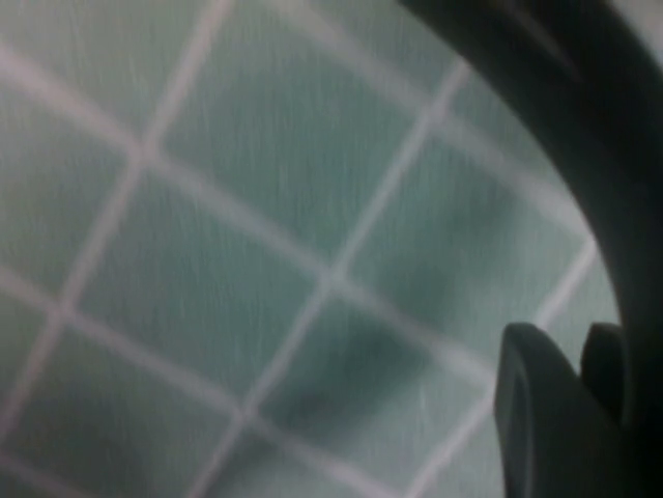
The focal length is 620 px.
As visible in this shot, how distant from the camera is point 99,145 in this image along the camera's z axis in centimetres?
12.8

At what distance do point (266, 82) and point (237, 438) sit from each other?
3.14 inches

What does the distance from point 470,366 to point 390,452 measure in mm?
28

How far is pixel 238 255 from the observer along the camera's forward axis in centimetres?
13.5

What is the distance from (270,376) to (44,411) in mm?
51

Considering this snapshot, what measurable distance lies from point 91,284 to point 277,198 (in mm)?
44

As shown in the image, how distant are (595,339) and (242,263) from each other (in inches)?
2.78

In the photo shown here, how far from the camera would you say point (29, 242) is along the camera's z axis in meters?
0.132

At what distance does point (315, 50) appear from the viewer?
0.126 meters

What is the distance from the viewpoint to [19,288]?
135mm

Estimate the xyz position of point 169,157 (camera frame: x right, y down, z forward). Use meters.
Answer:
(-0.032, -0.020, 0.129)

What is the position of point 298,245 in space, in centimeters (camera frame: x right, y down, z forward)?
(-0.5, -0.2, 13.5)

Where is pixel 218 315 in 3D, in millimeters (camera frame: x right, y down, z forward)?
(-23, 13, 138)

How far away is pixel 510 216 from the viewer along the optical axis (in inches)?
5.33

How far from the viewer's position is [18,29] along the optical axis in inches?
4.83

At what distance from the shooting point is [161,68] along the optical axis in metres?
0.125

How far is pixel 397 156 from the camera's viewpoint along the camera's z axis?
5.17 inches

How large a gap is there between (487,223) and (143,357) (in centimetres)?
8.1
